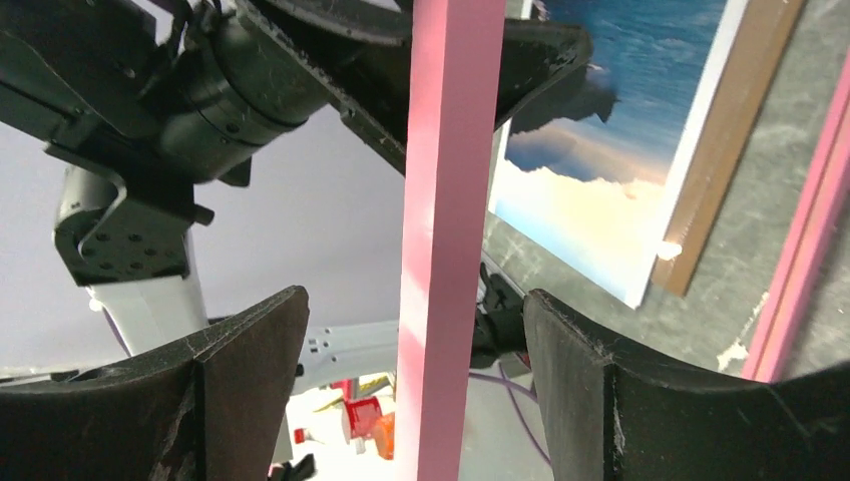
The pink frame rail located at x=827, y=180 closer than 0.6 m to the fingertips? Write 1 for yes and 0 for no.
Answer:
1
